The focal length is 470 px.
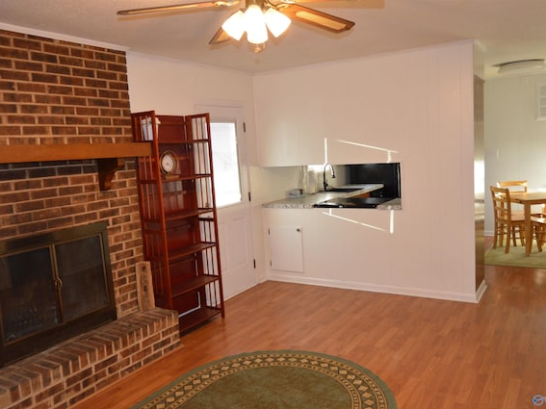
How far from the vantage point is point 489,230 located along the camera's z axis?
705 cm

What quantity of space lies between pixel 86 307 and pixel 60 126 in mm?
1290

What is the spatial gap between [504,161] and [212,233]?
4724 millimetres

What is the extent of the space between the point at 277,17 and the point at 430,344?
8.78 feet

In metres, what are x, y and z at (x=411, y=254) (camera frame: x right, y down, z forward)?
(1.35, 0.49, 4.54)

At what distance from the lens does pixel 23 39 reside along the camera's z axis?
2.94 metres

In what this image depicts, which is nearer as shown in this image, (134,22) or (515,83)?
(134,22)

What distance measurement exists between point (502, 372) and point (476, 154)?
78.8 inches

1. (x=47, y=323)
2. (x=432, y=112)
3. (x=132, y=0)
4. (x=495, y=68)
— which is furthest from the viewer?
(x=495, y=68)

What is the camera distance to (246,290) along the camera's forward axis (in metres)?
5.05

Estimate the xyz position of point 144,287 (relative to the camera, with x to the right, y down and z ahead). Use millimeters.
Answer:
(-1009, 652, 3643)

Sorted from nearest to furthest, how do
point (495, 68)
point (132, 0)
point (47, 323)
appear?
1. point (132, 0)
2. point (47, 323)
3. point (495, 68)

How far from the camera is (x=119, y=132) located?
3592mm

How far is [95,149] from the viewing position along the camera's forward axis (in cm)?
303

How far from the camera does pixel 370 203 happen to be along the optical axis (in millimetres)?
4841

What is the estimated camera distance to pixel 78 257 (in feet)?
10.8

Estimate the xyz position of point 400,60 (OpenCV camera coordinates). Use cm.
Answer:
(119, -135, 438)

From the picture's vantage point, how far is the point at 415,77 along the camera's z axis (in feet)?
14.2

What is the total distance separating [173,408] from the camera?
2754 mm

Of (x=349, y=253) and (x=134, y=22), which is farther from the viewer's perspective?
(x=349, y=253)

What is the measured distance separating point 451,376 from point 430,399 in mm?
329

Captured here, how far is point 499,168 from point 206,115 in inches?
194

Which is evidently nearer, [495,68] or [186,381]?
[186,381]
